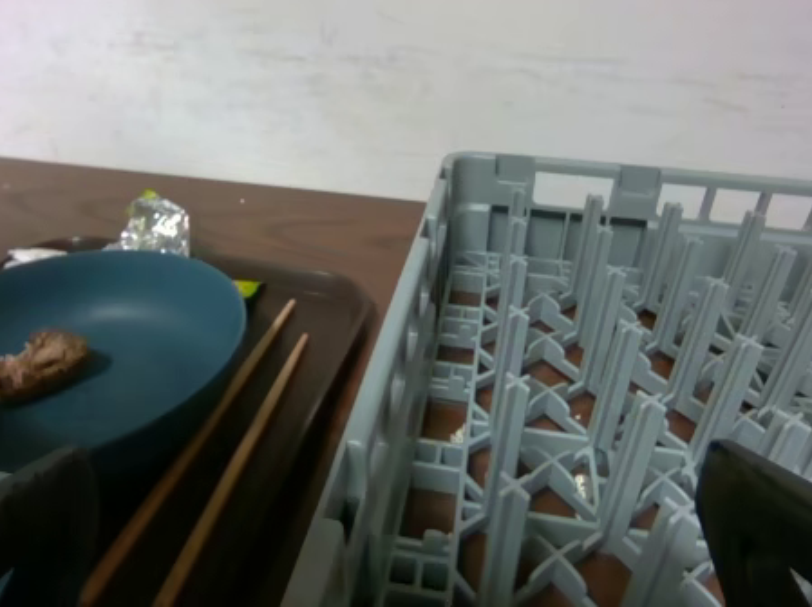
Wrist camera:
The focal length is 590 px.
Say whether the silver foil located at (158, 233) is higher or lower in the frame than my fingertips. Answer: In the frame, the silver foil located at (158, 233) appears higher than the fingertips.
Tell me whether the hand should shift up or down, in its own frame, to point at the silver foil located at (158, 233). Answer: Shift down.
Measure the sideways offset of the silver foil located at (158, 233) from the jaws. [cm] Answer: Looks like 19.8 cm to the left.
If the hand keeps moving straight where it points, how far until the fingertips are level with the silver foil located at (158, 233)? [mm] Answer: 373 mm more.
